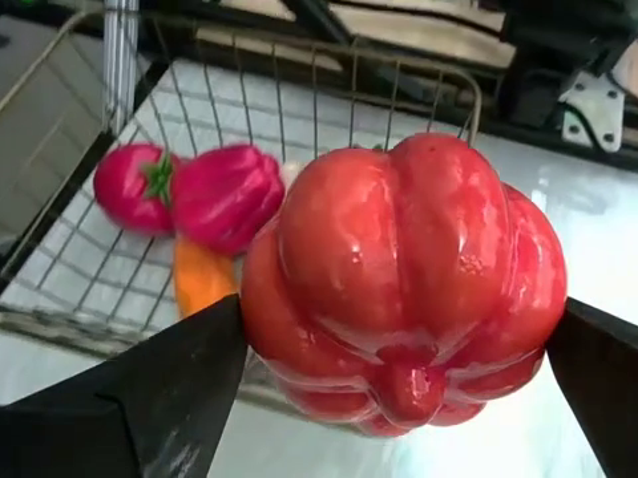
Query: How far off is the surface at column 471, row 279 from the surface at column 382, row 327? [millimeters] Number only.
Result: 20
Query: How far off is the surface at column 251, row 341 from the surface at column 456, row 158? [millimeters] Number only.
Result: 62
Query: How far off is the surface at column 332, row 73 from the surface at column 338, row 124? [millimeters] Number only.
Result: 52
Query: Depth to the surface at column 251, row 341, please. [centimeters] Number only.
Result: 10.2
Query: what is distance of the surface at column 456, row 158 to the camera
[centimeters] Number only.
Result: 8.8
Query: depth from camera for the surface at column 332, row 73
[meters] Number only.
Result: 0.430
